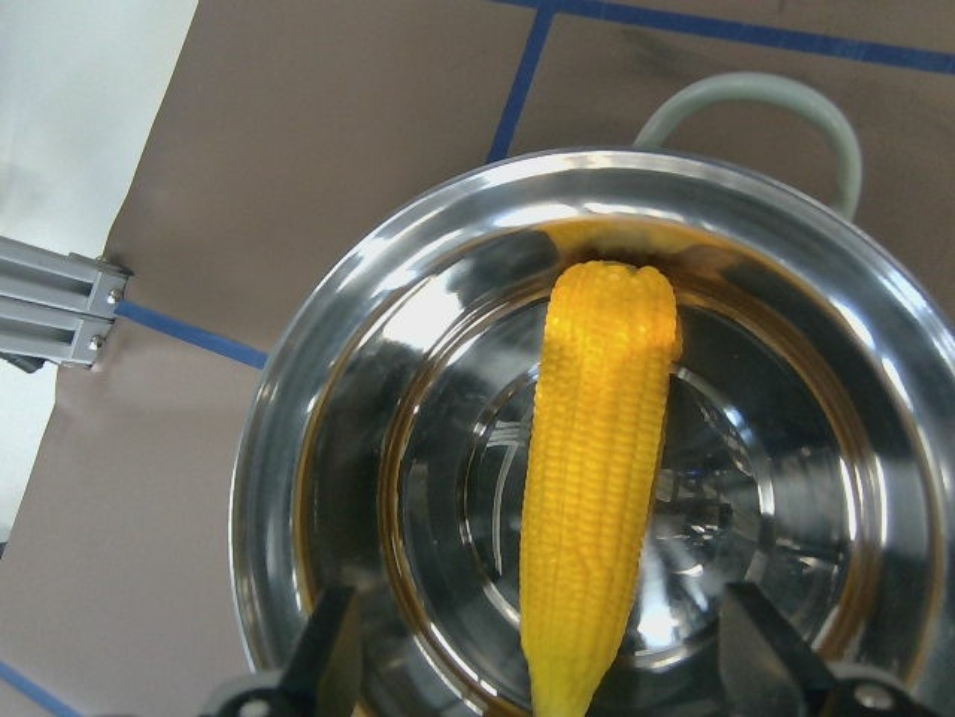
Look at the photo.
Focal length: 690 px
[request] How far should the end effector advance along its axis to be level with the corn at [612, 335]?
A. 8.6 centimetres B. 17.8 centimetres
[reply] A
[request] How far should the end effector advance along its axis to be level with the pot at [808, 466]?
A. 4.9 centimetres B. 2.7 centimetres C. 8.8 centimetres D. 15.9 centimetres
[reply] C
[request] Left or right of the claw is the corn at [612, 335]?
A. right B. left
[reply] A
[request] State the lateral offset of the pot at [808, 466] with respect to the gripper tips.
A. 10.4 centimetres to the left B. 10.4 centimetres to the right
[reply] B
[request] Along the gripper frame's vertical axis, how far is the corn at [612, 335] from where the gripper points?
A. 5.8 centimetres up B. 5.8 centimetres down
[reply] A
